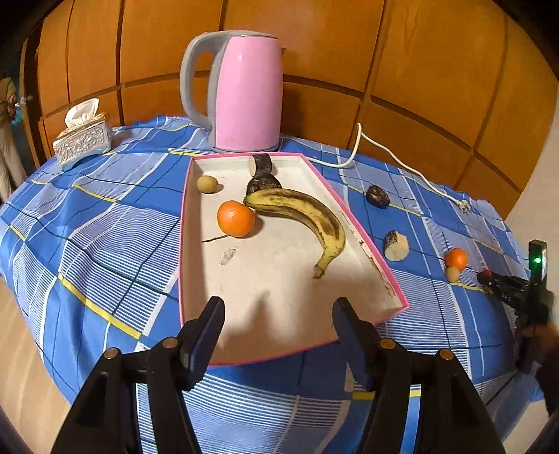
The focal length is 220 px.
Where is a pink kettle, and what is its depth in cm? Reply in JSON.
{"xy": [245, 86], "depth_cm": 27.7}
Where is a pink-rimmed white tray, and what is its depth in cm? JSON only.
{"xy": [278, 311], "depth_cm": 17.9}
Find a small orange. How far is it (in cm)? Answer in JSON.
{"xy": [236, 218], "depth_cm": 20.9}
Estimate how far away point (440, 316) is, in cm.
19.3
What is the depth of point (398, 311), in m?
0.158
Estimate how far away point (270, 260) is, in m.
0.217
